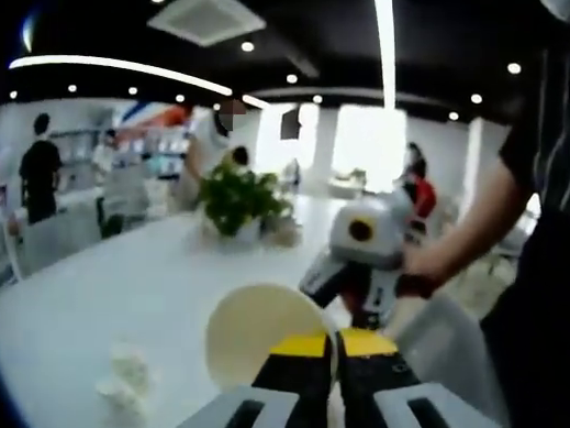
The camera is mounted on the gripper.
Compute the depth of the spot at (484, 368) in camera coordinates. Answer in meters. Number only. 0.17
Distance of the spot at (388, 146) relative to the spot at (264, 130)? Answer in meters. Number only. 3.16
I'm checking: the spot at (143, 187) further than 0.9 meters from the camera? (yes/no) Yes.
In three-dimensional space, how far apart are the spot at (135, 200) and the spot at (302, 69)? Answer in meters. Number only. 3.61
